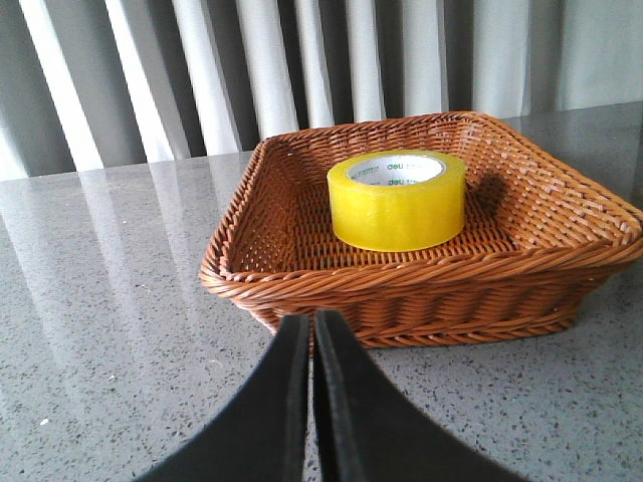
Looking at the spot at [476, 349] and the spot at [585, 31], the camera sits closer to the spot at [476, 349].
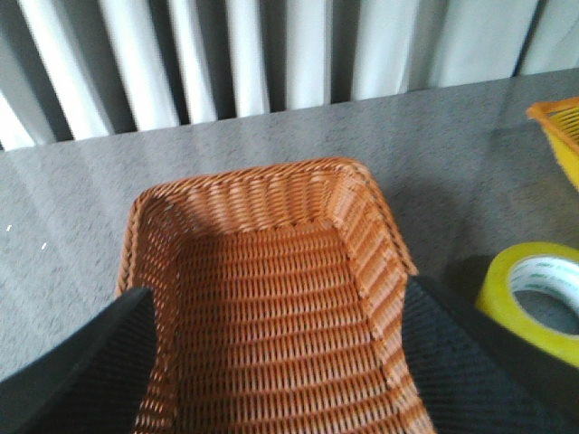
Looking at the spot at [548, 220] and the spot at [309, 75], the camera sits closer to the spot at [548, 220].
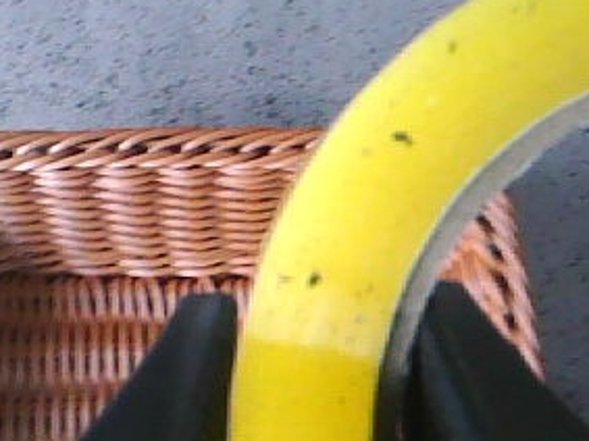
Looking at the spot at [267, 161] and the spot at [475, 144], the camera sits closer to the spot at [475, 144].
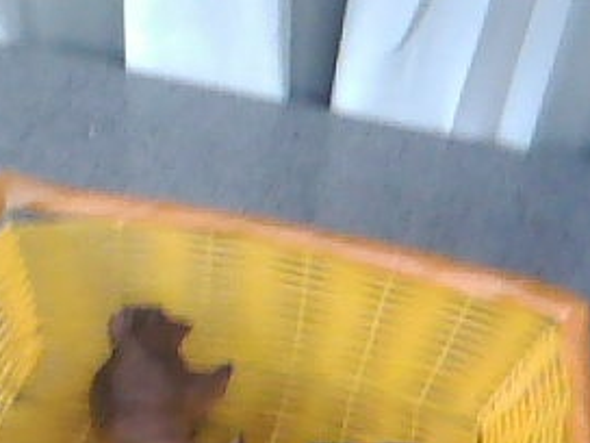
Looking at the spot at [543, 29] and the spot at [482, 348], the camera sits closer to the spot at [482, 348].
